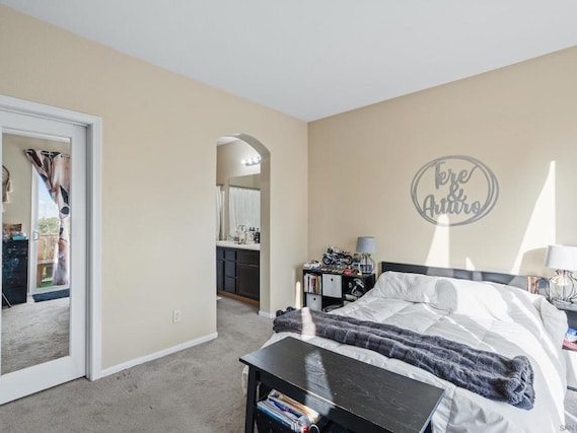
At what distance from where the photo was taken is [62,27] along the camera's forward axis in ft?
7.88

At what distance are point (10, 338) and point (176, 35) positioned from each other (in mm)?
2607

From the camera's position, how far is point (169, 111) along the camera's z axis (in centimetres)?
307

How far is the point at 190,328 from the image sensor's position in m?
3.23

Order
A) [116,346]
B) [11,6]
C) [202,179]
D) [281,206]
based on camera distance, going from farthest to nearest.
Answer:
1. [281,206]
2. [202,179]
3. [116,346]
4. [11,6]

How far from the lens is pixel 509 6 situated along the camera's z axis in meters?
2.12

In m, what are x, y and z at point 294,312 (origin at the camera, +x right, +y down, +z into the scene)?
(0.05, 0.78, 2.52)

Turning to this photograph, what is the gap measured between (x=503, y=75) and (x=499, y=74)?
0.13ft

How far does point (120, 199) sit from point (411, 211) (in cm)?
301

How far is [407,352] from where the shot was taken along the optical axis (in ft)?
5.77

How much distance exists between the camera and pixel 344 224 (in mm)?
4182

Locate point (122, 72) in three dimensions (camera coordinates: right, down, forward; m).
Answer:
(-1.47, -1.27, 2.75)

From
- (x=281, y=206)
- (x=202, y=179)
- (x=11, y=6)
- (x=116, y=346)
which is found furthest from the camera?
(x=281, y=206)

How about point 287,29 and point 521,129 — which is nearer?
point 287,29

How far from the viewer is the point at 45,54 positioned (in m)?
2.33

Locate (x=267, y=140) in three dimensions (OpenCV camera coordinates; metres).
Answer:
(-0.28, -0.99, 4.02)

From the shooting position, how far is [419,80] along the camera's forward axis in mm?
3237

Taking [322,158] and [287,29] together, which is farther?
[322,158]

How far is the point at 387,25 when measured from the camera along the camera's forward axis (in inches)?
92.0

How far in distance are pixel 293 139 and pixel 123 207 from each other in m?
2.50

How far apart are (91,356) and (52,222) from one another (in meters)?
1.14

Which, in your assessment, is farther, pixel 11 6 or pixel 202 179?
pixel 202 179

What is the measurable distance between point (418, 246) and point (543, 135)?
1.54 metres
